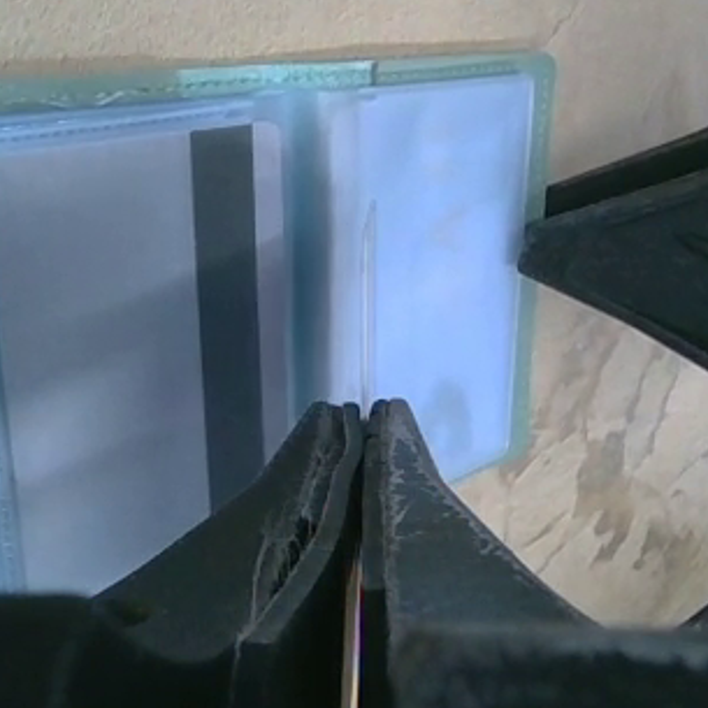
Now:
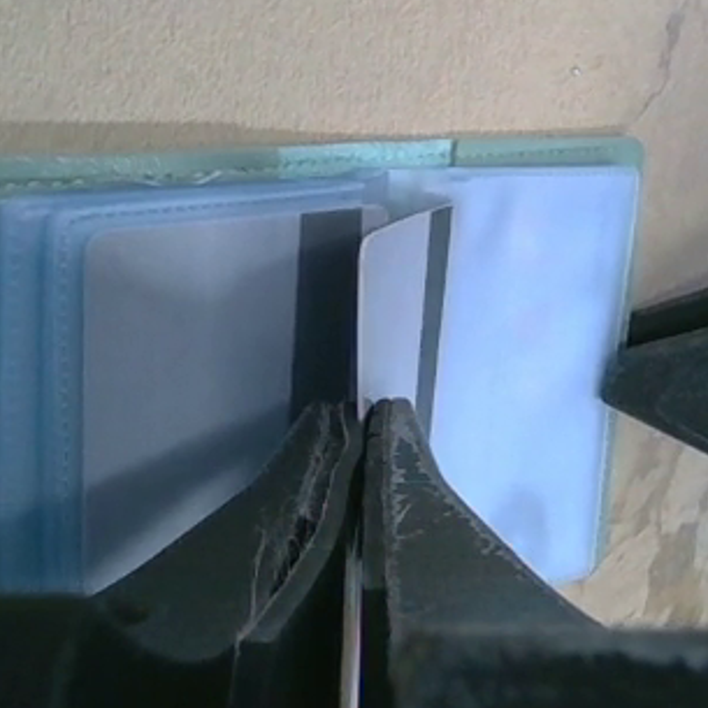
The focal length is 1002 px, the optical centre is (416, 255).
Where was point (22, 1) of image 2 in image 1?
out of view
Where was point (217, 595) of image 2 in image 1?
on the gripper
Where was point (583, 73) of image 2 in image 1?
out of view
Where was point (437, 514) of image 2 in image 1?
on the gripper
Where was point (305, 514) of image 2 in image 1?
on the gripper
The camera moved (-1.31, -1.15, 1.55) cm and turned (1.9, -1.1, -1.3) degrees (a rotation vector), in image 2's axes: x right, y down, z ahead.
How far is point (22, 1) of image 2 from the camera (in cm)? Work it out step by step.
Match in image 1: out of view, so can't triangulate
Depth: about 12.9 cm
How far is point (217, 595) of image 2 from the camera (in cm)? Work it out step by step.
Match in image 1: it moves with the camera, so can't triangulate
Depth: about 7.6 cm
